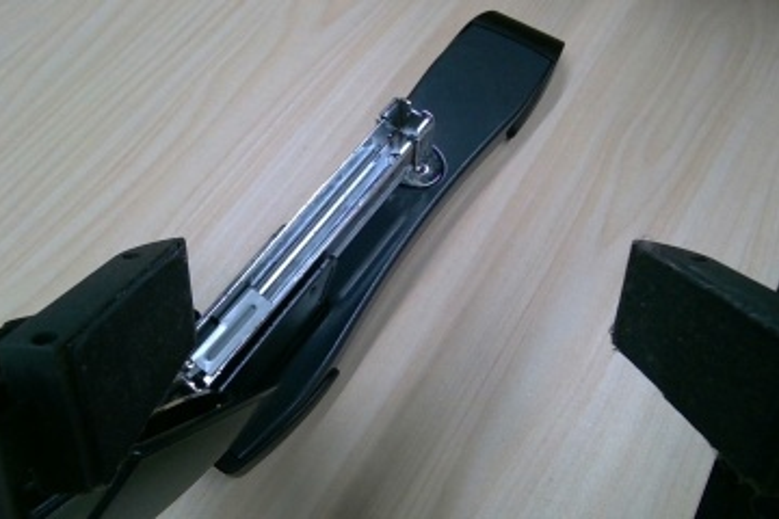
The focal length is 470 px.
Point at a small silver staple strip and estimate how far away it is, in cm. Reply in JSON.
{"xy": [386, 163], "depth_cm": 16.7}
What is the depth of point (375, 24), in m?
0.252
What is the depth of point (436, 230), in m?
0.202
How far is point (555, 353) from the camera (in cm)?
17.9
